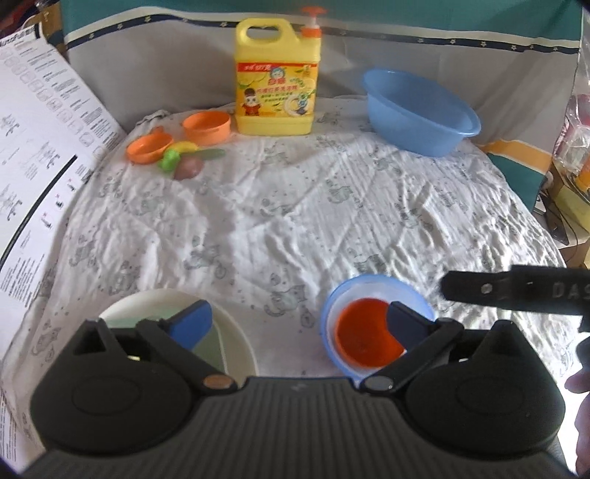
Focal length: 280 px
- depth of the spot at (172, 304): 9.7 inches
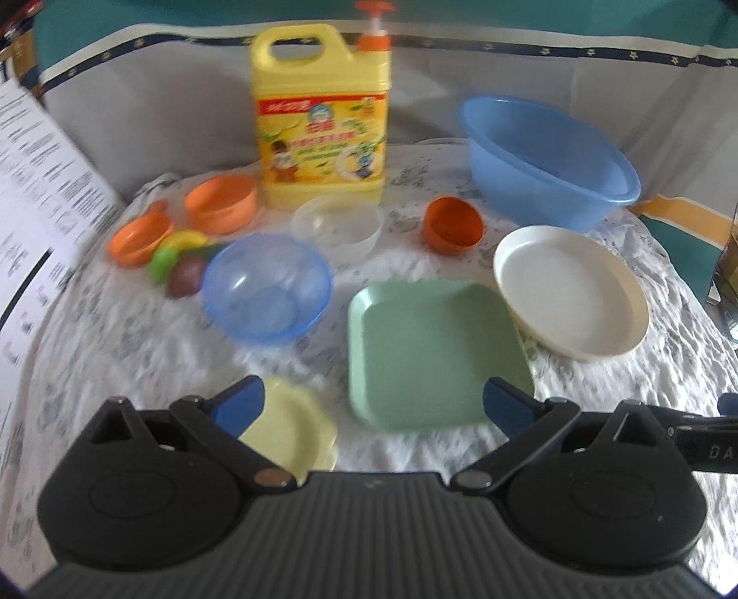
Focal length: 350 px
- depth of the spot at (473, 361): 10.8 inches
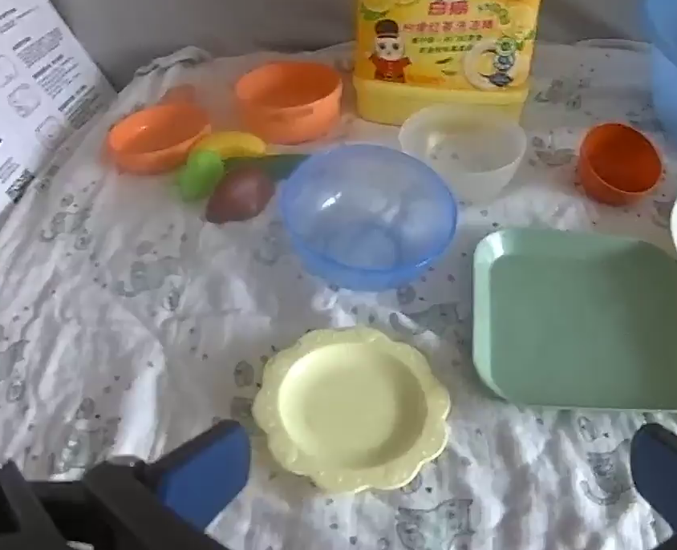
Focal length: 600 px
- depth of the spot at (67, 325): 14.6 inches
